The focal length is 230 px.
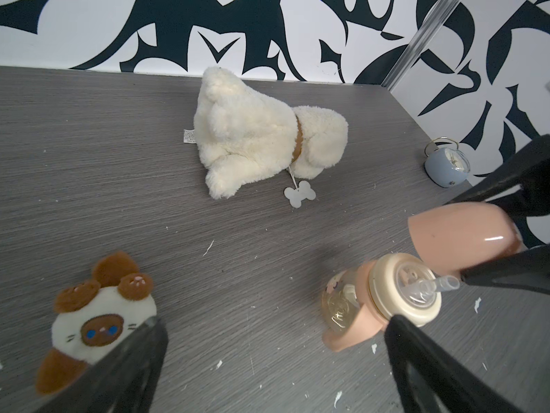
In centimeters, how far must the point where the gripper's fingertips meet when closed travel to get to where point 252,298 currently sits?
19.1

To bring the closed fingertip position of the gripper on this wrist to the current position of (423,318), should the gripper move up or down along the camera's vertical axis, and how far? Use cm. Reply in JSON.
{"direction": "down", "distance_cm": 3.8}

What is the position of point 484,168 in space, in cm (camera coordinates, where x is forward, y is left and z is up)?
(63.8, -57.7, 10.0)

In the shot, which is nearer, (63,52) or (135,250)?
(135,250)

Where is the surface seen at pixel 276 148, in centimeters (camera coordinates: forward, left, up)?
(31.4, -0.3, 7.6)

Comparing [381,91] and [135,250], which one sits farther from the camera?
[381,91]

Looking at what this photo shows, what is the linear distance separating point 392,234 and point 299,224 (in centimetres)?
17.7

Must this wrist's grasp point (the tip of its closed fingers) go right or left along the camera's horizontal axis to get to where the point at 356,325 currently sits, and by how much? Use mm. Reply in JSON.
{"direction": "right", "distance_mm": 74}

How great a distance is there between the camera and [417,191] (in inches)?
19.93

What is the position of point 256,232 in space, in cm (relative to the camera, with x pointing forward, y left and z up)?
(32.4, 2.6, -3.3)

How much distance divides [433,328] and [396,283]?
8.63 inches

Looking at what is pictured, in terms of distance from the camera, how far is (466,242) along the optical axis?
158mm

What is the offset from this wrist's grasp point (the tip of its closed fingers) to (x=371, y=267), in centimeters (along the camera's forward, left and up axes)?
(12.7, -9.3, -0.7)

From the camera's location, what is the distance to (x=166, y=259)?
267 mm

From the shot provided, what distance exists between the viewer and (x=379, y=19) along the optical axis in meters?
0.59

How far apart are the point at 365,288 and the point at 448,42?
2.579ft

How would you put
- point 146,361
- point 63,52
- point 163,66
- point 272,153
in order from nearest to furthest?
point 146,361, point 272,153, point 63,52, point 163,66

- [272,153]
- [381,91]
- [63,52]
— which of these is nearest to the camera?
[272,153]

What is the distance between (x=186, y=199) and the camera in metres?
0.31

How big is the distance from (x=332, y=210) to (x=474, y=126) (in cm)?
56.1

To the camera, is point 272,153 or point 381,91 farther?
point 381,91

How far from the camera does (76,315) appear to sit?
0.19 metres

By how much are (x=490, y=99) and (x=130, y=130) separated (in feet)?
2.74

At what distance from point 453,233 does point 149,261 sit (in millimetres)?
285

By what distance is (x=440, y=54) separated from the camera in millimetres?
672

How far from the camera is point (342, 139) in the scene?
13.37 inches

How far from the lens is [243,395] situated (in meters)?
0.23
